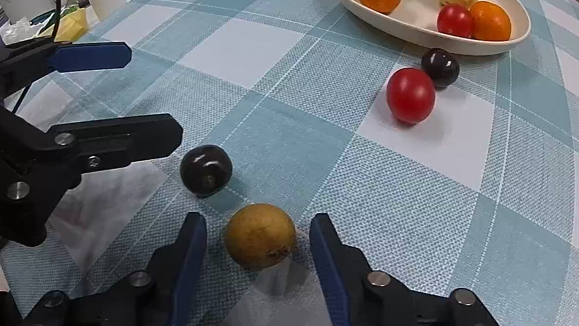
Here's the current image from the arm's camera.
### Horizontally in the photo, is the path from the black fruit at (205, 167) to the red tomato at (408, 90) to the right or to the left?
right

### The black fruit at (205, 167) narrower than 0.01m?
no

### If you use the black fruit at (205, 167) as a reference, is the cream plate at (411, 26) on the left or the right in the photo?
right

### Take the black fruit at (205, 167) as the reference point: in the frame, is the cream plate at (411, 26) up or down from it?
up

